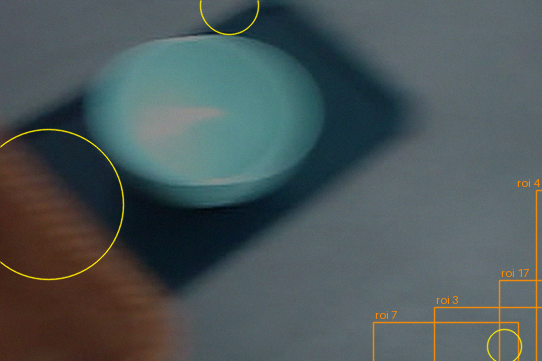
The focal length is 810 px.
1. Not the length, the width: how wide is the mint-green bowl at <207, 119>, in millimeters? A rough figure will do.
About 164 millimetres.
